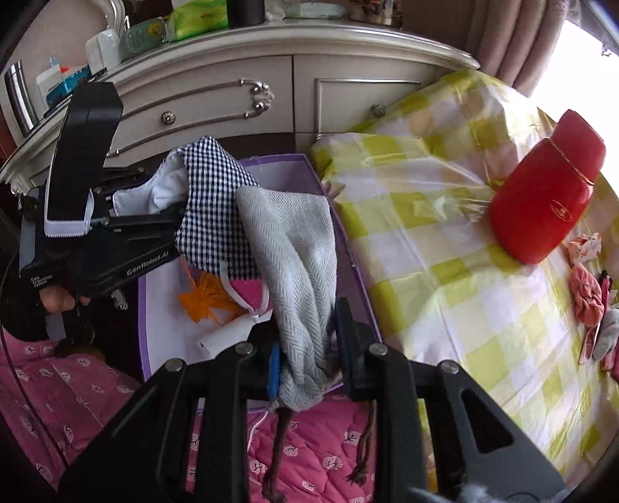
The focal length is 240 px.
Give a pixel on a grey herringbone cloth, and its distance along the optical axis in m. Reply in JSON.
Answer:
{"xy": [298, 247], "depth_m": 0.122}

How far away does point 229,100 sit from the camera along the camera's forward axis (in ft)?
1.117

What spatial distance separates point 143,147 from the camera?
1.186 feet

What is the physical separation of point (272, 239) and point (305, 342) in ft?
0.161

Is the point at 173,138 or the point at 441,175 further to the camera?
the point at 173,138

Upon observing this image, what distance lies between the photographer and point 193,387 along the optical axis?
0.063 metres

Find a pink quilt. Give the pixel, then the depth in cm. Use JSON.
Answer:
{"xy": [309, 445], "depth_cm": 17.3}

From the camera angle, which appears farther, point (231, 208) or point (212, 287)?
point (212, 287)

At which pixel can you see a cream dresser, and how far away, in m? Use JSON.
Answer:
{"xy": [271, 100], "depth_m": 0.350}

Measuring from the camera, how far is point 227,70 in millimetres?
289

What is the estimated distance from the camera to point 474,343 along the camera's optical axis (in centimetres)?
19.6

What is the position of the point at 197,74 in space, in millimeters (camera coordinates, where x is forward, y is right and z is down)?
(280, -185, -270)

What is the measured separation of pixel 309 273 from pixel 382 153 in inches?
10.73

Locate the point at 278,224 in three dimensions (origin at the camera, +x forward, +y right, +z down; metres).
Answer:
(0.124, -0.018, -0.009)

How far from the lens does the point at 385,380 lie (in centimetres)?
6.2

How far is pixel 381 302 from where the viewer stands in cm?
22.3

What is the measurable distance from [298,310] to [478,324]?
0.748 ft

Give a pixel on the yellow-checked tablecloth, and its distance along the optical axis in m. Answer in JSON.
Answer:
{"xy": [445, 240], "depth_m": 0.269}

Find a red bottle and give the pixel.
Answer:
[541, 193]

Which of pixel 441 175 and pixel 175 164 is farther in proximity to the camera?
pixel 441 175

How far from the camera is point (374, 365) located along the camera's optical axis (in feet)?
0.240

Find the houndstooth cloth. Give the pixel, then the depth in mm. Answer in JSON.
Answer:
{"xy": [216, 201], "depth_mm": 145}

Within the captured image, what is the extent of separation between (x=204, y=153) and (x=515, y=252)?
0.390 m
